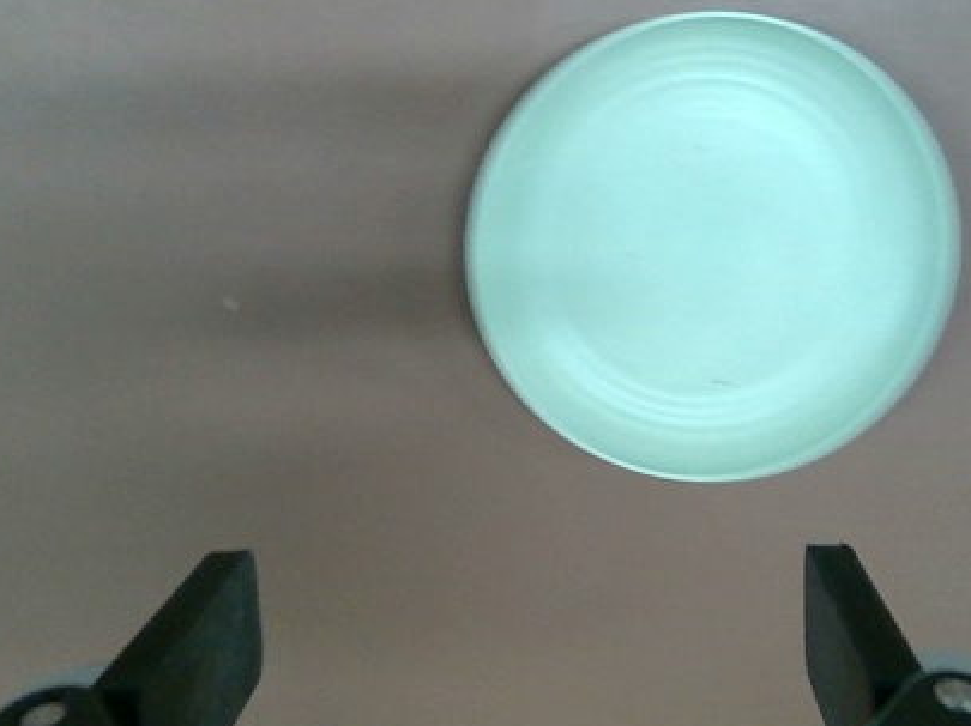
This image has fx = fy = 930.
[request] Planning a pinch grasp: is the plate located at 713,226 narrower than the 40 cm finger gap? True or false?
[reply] True.
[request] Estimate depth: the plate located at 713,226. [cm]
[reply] 44.6 cm.
